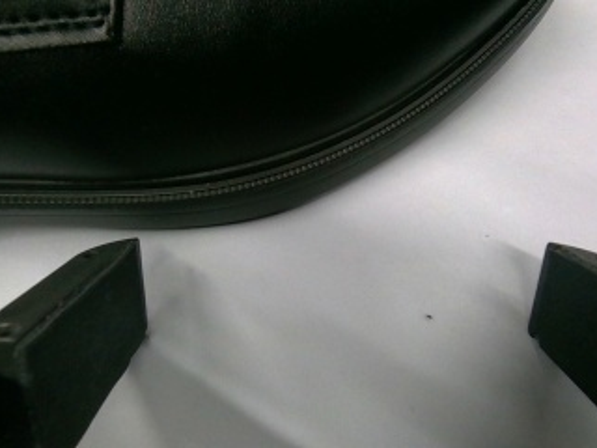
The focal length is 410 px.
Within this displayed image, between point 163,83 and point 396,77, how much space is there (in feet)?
0.189

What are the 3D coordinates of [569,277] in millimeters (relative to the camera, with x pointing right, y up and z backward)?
(52, -10, -77)

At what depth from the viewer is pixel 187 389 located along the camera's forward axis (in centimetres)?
8.6

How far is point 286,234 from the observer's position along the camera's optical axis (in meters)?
0.118

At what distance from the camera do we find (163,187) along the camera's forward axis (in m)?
0.099

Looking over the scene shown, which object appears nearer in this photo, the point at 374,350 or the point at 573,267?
the point at 573,267

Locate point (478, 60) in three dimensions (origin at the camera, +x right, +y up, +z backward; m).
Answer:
(0.054, 0.049, -0.121)

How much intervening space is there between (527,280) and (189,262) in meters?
0.091

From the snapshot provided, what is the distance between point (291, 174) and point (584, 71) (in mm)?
119

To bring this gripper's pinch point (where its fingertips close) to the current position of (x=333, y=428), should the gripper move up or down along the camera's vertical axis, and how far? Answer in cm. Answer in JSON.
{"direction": "down", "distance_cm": 4.2}

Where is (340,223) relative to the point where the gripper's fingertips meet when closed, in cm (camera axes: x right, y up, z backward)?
(0.4, 0.7, -0.7)

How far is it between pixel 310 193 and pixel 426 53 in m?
0.048

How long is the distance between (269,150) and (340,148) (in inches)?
0.81

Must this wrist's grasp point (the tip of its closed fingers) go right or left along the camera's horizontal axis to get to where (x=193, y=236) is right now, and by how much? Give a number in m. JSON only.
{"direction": "left", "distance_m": 0.037}

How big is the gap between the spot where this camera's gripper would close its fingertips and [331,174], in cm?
2.0

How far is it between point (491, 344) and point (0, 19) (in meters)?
0.129

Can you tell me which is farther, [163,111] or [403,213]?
[403,213]

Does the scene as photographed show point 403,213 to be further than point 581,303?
Yes

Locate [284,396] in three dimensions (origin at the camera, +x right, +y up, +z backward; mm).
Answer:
(-3, -42, -100)

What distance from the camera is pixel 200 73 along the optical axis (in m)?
0.085

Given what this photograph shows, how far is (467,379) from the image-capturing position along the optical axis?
0.331 ft

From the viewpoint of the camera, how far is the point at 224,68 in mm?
86

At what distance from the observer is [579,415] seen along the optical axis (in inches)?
3.28

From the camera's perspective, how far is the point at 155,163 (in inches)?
3.75

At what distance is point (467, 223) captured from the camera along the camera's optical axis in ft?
0.392
